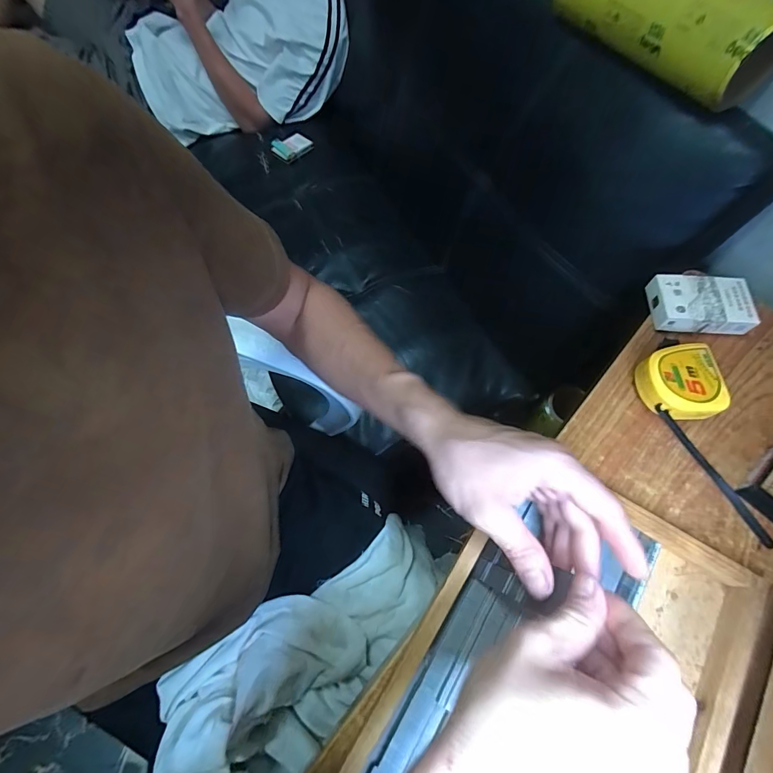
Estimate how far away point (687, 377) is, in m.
0.352
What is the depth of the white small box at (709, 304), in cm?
41.1
